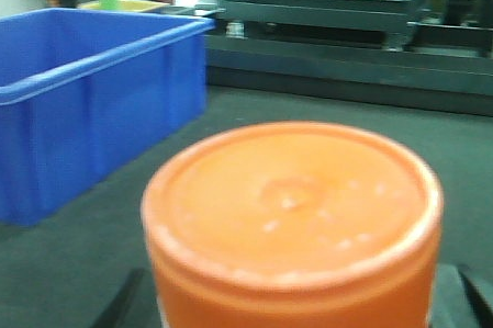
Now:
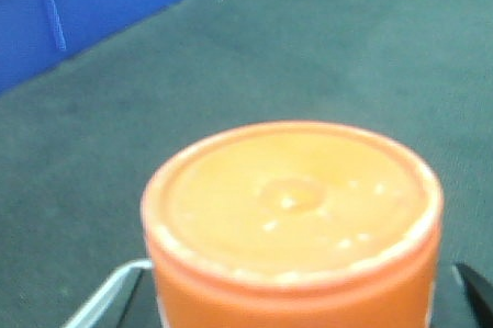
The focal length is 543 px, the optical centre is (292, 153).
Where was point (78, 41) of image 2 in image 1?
[109, 167]
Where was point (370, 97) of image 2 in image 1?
hidden
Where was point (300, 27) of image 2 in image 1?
hidden
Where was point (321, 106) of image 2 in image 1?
hidden
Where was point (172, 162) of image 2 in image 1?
on the gripper
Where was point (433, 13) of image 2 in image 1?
hidden
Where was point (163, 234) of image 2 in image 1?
on the gripper
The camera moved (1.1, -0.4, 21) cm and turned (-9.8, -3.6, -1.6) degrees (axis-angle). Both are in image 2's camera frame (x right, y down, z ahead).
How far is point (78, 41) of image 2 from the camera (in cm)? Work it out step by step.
Same point in image 1: (109, 167)
Lens distortion: small
With the camera's turn undone = (109, 167) rotated by (9.8, 3.6, 1.6) degrees = (146, 70)
Parallax in x = 146 − 78 = 68 px
Pixels from centre = 146 − 292 = -146 px
Depth = (focal length × move right − pixels from centre × move ahead) / parallax = (543 × 1.1 − (-146) × 21) / 68 = (597.3 − (-3066)) / 68 = 3663.3 / 68 = 53.9 cm
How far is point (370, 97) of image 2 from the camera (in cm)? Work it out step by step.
Same point in image 1: hidden, so can't triangulate
Depth by eye ≈ 48.7 cm
